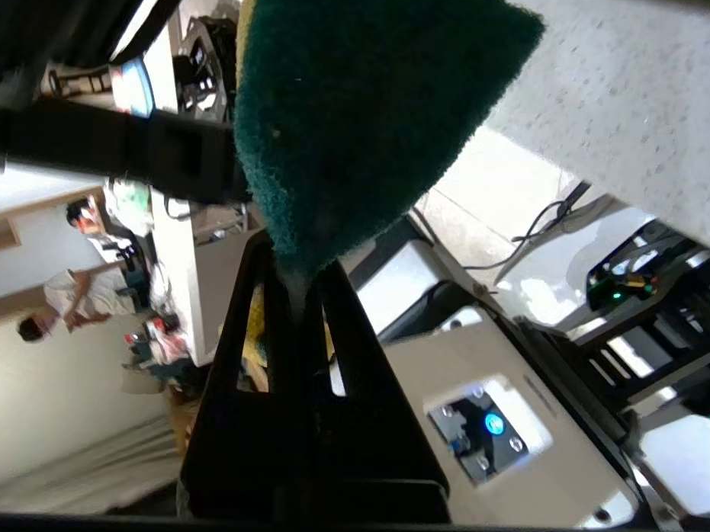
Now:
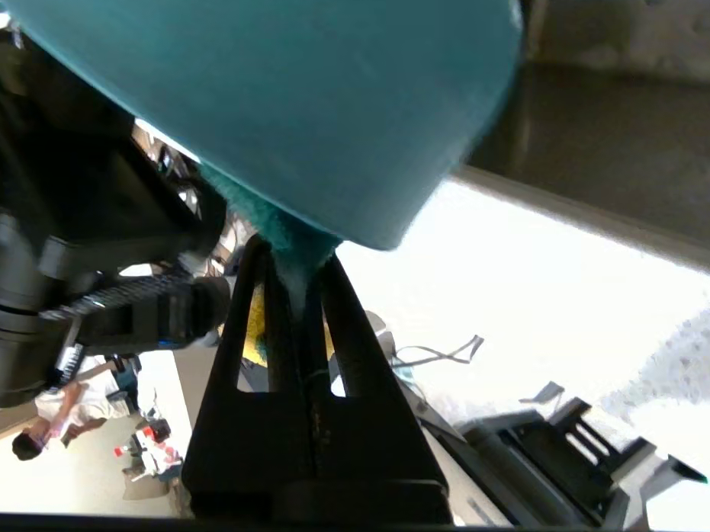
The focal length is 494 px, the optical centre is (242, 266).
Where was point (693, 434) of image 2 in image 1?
out of view
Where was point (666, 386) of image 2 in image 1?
out of view
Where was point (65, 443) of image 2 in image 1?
[70, 330]
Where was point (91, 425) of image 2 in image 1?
[95, 319]
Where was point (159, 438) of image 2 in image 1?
[169, 331]
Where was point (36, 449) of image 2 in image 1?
[39, 333]
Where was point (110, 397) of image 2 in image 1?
[119, 292]
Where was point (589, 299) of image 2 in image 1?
out of view
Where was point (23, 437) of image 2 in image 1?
[29, 321]
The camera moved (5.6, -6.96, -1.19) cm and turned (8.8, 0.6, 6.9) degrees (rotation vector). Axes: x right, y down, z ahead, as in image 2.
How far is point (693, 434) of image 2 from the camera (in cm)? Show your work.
Match in image 1: out of view, so can't triangulate
Depth by eye ≈ 21.6 cm
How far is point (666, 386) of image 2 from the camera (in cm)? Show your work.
Match in image 1: out of view, so can't triangulate
Depth by eye ≈ 21.8 cm
